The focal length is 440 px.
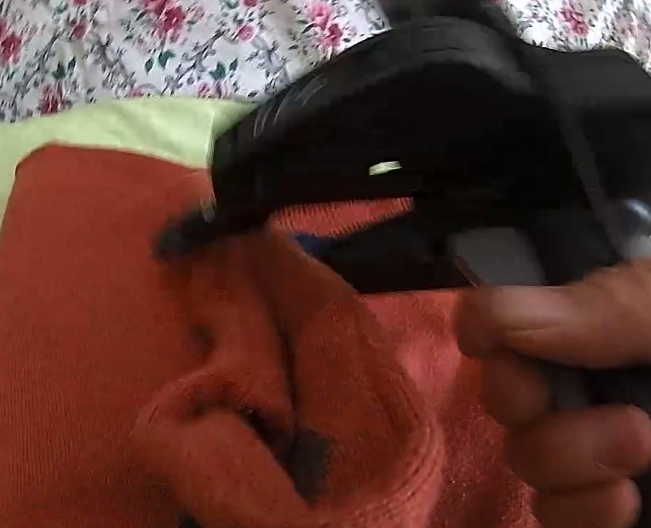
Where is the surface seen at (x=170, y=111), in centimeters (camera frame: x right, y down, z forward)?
(-13.2, -14.1, 36.6)

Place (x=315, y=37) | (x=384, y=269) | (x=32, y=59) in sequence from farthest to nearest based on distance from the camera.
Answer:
(x=315, y=37) → (x=32, y=59) → (x=384, y=269)

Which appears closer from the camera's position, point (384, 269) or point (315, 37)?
point (384, 269)

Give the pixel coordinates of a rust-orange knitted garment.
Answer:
[69, 311]

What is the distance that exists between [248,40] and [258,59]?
2.2cm

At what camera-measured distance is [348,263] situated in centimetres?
12.8

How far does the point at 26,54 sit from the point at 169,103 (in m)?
0.149

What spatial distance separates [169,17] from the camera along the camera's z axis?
0.349 metres

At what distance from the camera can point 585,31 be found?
519mm

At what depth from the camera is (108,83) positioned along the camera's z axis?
36.1 cm

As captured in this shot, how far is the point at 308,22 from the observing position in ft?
1.296

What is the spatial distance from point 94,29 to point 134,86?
0.072 m

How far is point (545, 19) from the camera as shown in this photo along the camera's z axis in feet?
1.622

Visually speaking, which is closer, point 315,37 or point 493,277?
point 493,277

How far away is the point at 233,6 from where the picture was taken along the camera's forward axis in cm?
36.5

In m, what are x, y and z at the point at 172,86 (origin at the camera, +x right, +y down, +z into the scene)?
(-0.137, -0.174, 0.383)

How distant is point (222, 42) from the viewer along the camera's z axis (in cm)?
38.1

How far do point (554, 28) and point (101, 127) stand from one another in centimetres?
57.9
